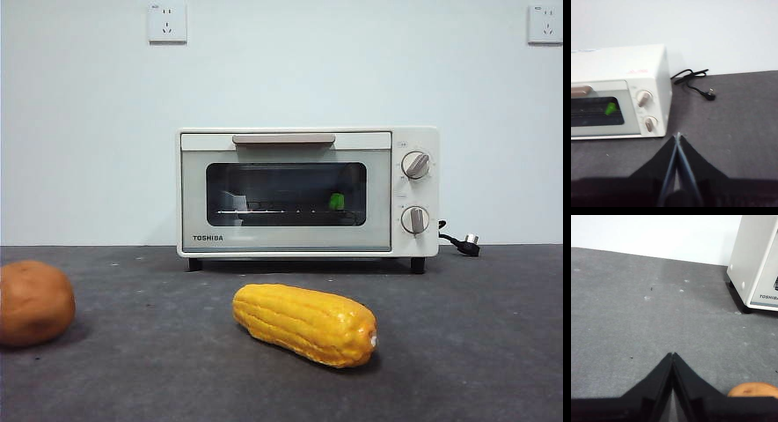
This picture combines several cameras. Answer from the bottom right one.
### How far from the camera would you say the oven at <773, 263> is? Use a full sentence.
From the viewpoint of this photo, the oven at <773, 263> is 36.1 centimeters away.

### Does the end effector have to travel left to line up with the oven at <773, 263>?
No

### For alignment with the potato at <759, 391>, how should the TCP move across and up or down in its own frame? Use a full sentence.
The gripper is lined up with the potato at <759, 391> once it moves 9.1 centimeters to the right and 7.3 centimeters down.

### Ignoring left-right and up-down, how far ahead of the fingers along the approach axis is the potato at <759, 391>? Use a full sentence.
The along-axis distance from the fingertips to the potato at <759, 391> works out to 6.3 centimeters.

